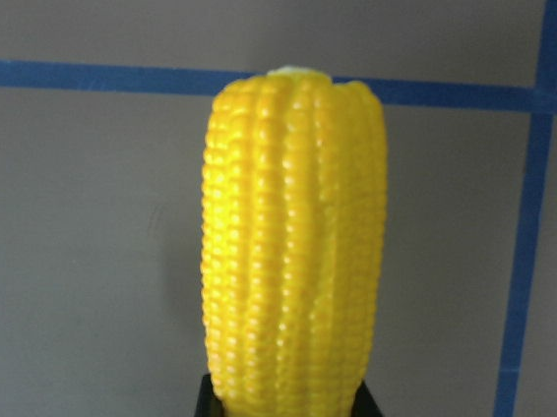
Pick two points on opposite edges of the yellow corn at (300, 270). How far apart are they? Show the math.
Physical size: about 4.8 cm
Edge pixels: (201, 268), (379, 272)
Size in pixels = sqrt((379 - 201)^2 + (272 - 268)^2) = 178 px
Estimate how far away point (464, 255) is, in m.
0.194
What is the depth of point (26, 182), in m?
0.180
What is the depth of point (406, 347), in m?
0.200
